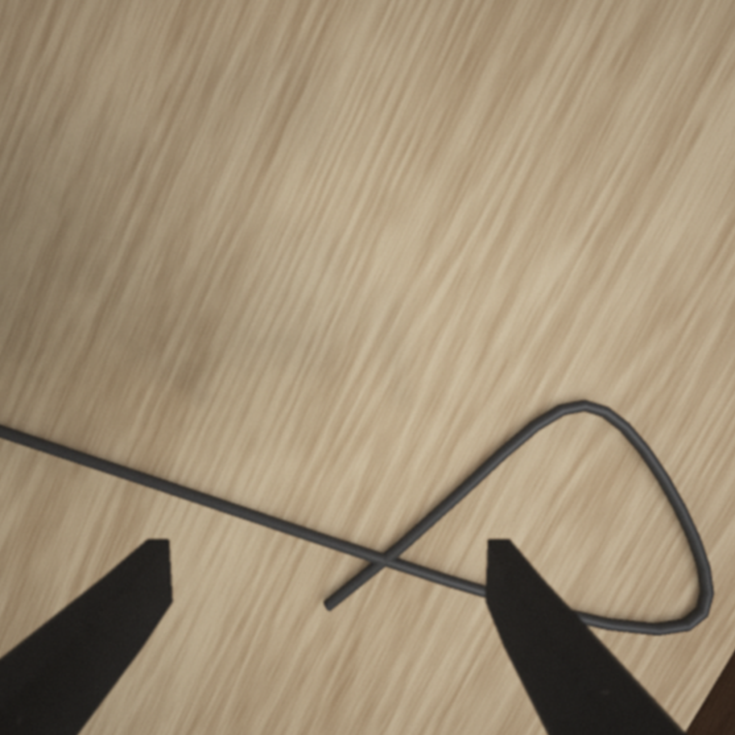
Camera distance of pixel (62, 140), in cm?
Answer: 23.0 centimetres
Tell me the distance from the camera to pixel (186, 541). (in cm)
Answer: 25.0 centimetres
please estimate depth for pixel (417, 524)
(in cm)
Answer: 24.4 centimetres
Distance of pixel (108, 714) from camera < 41 centimetres? True or false?
Answer: true
Report the depth value at pixel (586, 543). (in cm)
Answer: 24.8 centimetres
Estimate the distance from the camera to pixel (582, 370). (in cm)
Answer: 23.8 centimetres
In this picture, how far from the camera is pixel (413, 343), in cm?
Answer: 23.8 centimetres
